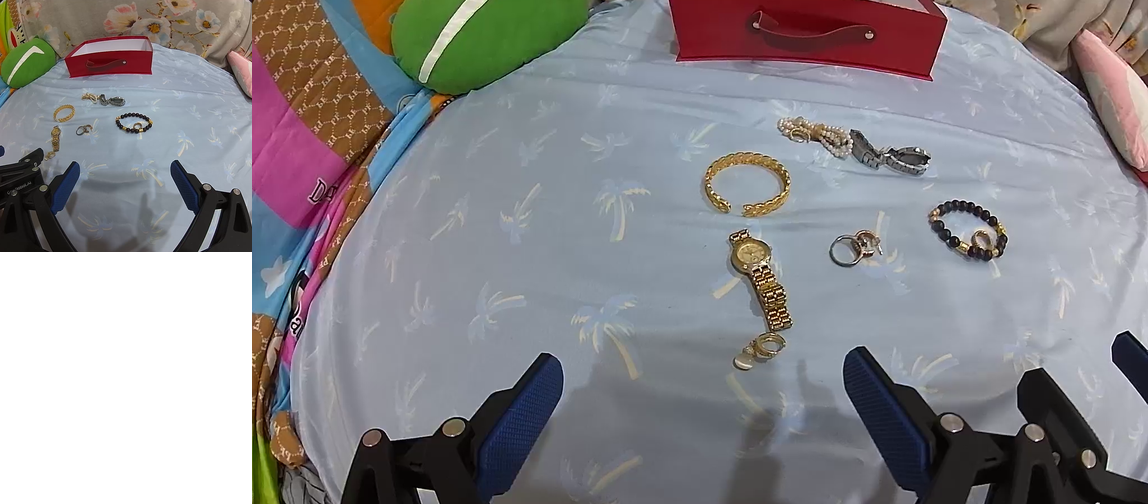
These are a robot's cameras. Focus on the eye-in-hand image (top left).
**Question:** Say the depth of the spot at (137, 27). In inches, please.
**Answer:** The spot at (137, 27) sits about 18.5 in away.

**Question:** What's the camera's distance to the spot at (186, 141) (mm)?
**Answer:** Looks like 212 mm.

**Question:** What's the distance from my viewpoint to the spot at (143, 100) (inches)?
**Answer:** It's roughly 11.7 in from the lens.

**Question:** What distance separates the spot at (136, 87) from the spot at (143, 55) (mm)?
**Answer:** My estimate is 129 mm.

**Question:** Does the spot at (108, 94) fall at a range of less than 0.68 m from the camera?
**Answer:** yes

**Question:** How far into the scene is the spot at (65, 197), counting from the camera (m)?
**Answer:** Around 0.071 m.

